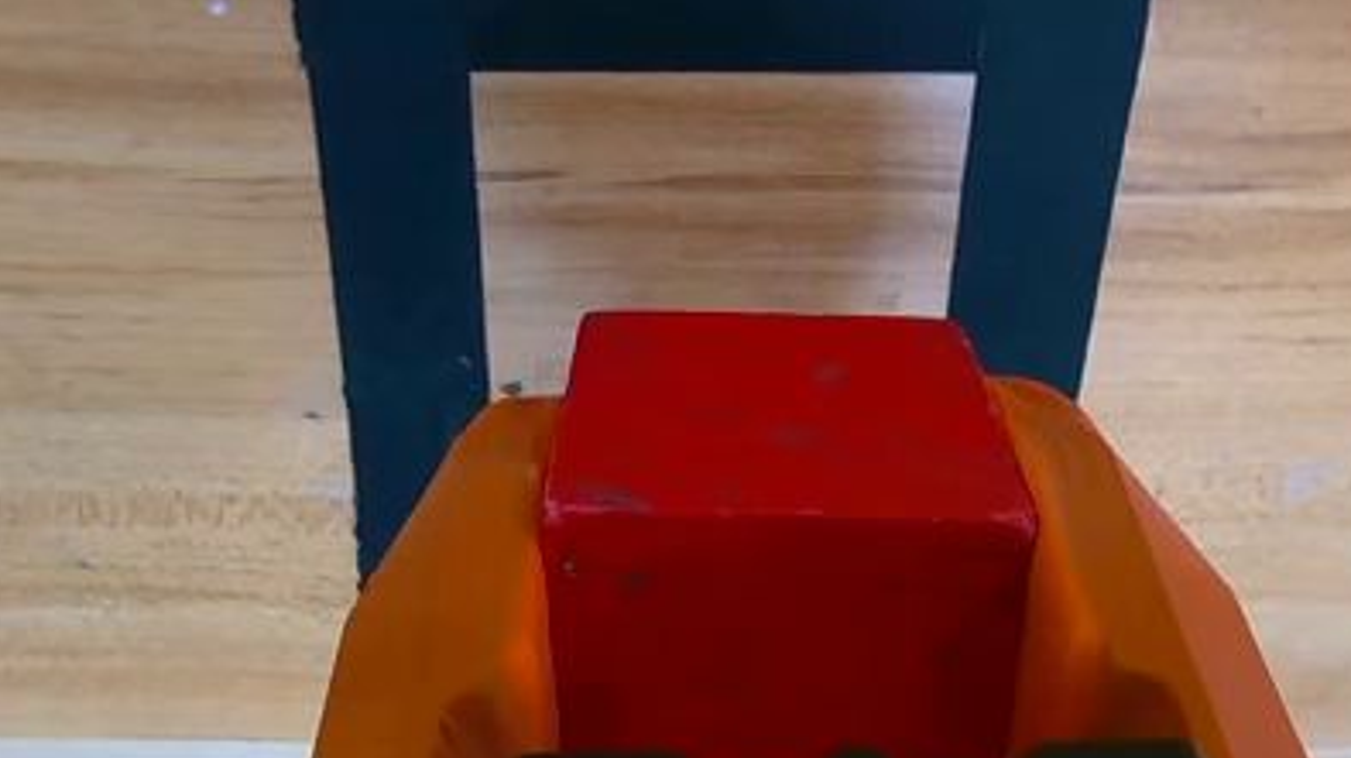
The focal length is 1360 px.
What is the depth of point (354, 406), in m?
0.187
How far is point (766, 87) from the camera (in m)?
0.167
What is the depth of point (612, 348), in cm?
13.0
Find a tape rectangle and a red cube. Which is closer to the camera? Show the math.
Tape rectangle: pixel (416, 217), depth ~ 17.5 cm
Red cube: pixel (786, 533), depth ~ 11.1 cm
Compare the depths: 11.1 < 17.5
Closer to the camera: red cube
